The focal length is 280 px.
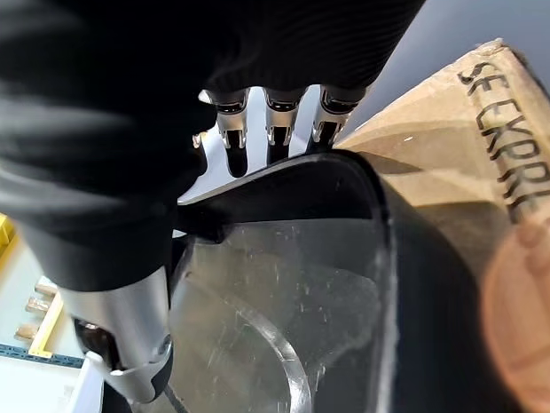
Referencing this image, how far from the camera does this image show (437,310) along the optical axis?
0.229ft

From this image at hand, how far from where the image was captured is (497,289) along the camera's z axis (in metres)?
0.101

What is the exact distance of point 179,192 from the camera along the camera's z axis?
2.71 inches

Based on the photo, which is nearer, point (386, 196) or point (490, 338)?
point (386, 196)

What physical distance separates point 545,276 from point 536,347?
0.91 inches

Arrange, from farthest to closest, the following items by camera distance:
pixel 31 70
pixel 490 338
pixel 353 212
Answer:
pixel 353 212 → pixel 490 338 → pixel 31 70

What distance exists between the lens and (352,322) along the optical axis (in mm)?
140

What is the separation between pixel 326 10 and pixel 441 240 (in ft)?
0.227

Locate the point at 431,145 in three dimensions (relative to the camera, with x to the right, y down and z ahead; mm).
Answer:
(70, -27, 131)

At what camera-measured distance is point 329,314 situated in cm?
15.1

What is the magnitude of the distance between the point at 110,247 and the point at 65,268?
1.2 centimetres

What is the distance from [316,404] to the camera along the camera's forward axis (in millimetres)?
144

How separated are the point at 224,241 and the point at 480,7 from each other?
21.0 cm

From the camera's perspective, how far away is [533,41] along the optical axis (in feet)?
0.393

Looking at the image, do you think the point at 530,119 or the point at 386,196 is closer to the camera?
the point at 386,196

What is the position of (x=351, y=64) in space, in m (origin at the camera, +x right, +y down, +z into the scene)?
(0.022, -0.040, 0.083)

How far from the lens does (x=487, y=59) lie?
0.128m

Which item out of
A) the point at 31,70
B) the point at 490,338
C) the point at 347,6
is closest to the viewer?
the point at 31,70

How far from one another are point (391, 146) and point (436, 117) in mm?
23

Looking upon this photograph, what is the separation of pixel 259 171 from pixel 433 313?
91 mm

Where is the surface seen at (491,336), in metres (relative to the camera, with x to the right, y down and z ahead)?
(0.071, 0.043, 0.094)

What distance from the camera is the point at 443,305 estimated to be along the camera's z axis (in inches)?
2.88

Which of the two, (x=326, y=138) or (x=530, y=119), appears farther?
(x=326, y=138)
